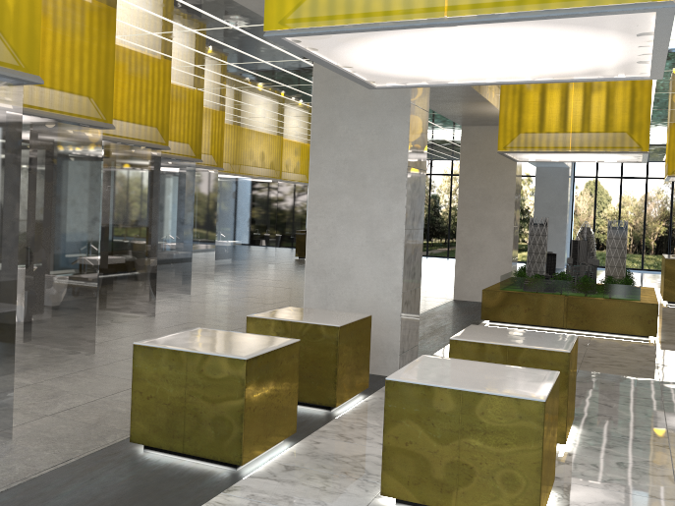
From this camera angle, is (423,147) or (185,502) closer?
(185,502)

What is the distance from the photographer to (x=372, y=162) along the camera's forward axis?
552 inches

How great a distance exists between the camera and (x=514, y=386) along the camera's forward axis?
311 inches

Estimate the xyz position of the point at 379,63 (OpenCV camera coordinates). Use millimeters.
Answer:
(416, -1949, 8905)

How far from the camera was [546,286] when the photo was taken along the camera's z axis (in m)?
21.7

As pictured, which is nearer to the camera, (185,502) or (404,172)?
(185,502)

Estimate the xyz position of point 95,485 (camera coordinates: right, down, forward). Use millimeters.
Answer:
(-2198, 2153, 7495)

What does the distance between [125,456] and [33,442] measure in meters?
1.05

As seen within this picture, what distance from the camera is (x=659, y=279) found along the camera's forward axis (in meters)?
43.7

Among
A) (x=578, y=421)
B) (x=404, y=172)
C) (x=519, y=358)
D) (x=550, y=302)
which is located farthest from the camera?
(x=550, y=302)

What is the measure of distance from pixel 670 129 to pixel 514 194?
6.80 m

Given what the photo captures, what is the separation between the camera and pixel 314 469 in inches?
344

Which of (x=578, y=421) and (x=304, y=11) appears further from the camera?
(x=578, y=421)

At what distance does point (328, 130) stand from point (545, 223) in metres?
11.0

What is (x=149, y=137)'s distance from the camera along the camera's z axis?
1805 centimetres

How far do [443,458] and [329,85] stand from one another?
7981mm

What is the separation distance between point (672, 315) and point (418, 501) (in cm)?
2089

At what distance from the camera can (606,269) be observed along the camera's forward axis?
2336 centimetres

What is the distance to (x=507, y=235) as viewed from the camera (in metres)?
27.1

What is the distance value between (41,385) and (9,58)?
508 centimetres

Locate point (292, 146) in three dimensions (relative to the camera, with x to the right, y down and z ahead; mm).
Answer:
(-2167, -5099, 40845)

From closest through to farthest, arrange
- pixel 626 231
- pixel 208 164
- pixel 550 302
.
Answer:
pixel 550 302 < pixel 626 231 < pixel 208 164

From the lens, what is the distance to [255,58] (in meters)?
18.5
